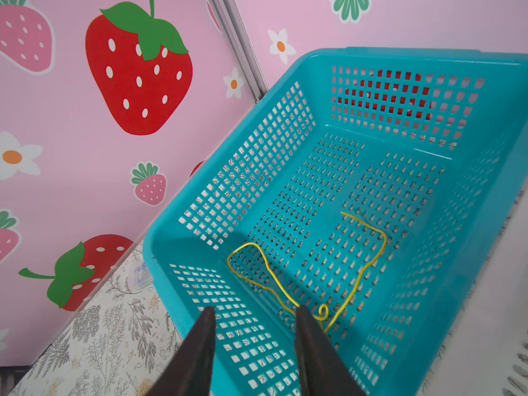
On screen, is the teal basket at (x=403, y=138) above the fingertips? Yes.
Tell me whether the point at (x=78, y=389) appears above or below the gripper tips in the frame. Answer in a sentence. The point at (x=78, y=389) appears below the gripper tips in the frame.
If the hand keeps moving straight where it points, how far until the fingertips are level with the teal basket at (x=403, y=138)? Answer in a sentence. The remaining forward travel before the fingers are even with the teal basket at (x=403, y=138) is 9.1 inches.
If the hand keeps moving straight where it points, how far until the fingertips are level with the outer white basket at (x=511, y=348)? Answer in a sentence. The remaining forward travel before the fingers are even with the outer white basket at (x=511, y=348) is 1.5 inches.
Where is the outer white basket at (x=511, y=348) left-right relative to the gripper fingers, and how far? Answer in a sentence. Taken left-right from the claw, the outer white basket at (x=511, y=348) is located 7.9 inches to the right.
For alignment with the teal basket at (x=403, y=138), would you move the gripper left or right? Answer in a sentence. The teal basket at (x=403, y=138) lies to the gripper's right.
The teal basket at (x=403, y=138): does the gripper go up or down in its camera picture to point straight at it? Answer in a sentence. The gripper, to aim squarely at the teal basket at (x=403, y=138), must move in the image up.
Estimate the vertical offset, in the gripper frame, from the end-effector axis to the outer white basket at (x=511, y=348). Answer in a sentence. In the wrist view, the vertical jog that puts the tool tip in line with the outer white basket at (x=511, y=348) is 3.6 inches down.
